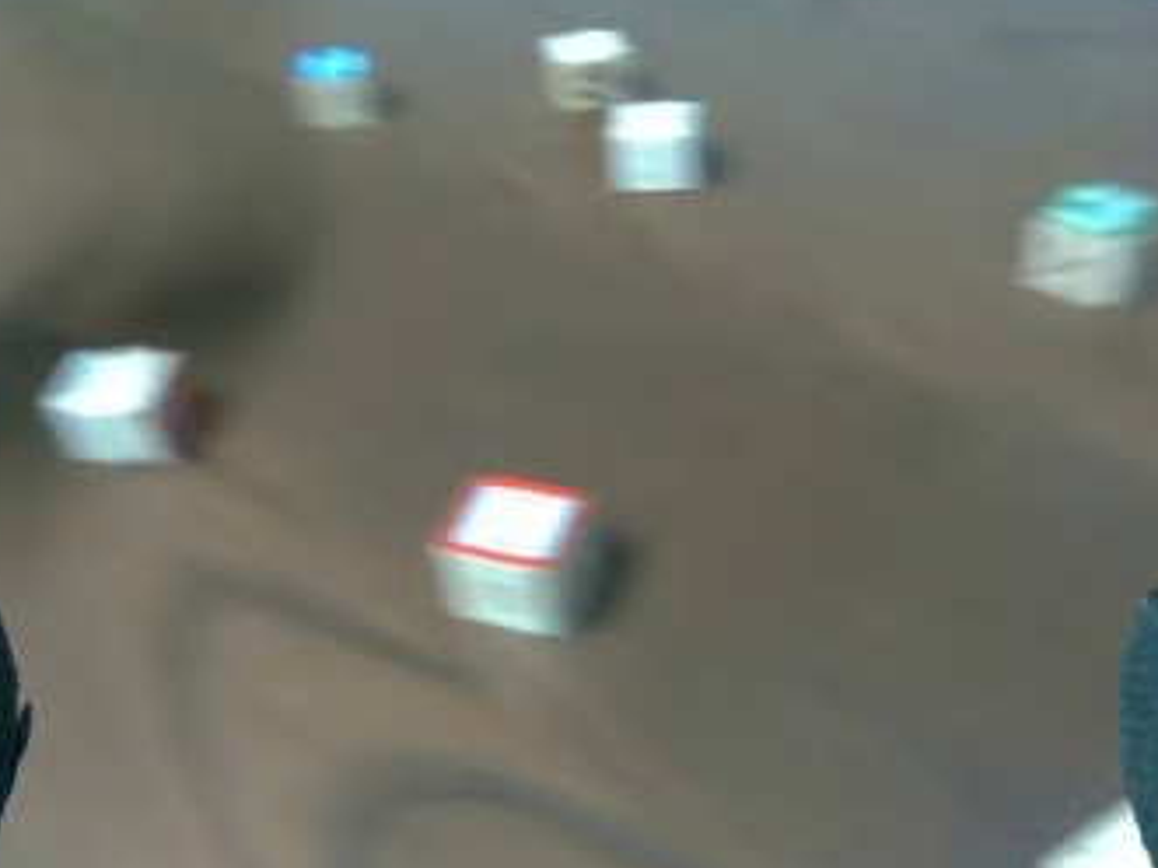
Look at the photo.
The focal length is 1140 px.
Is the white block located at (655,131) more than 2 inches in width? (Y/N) N.
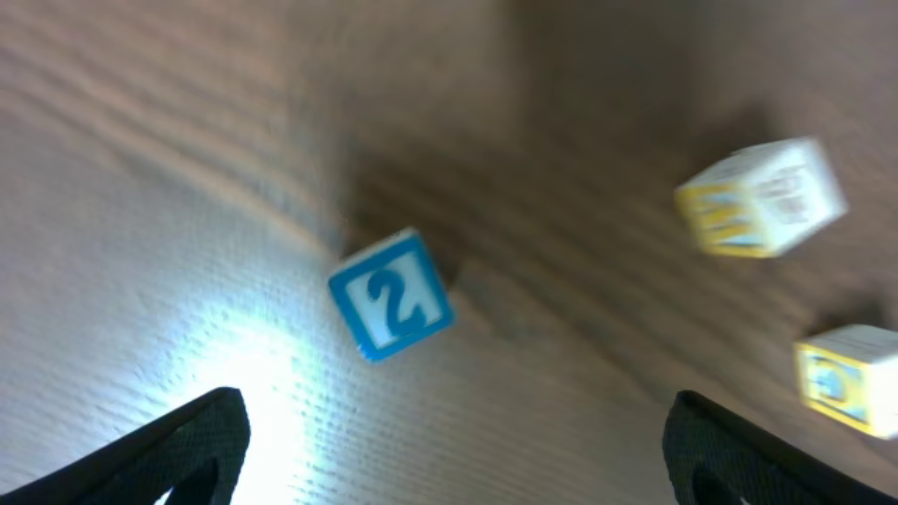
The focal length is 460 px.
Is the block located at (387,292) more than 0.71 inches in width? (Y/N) Y.
